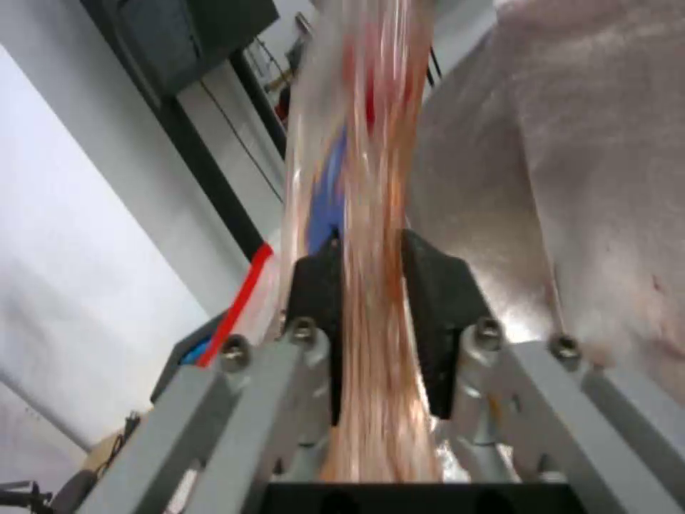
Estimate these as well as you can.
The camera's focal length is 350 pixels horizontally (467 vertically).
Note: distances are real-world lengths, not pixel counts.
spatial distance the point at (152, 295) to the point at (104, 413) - 36.0 centimetres.
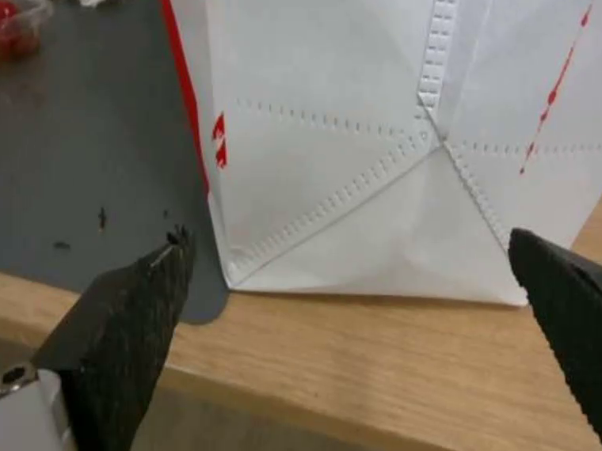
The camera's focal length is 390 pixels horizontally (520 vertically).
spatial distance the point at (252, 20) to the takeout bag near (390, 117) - 6.6 centimetres.
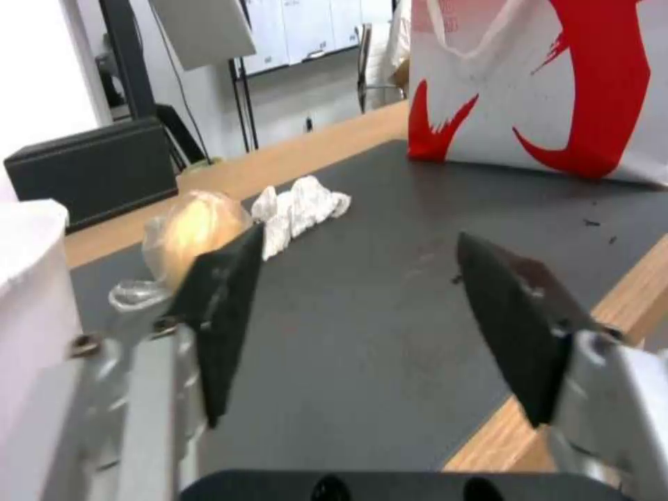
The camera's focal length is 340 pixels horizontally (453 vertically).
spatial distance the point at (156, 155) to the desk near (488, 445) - 53.9 centimetres.
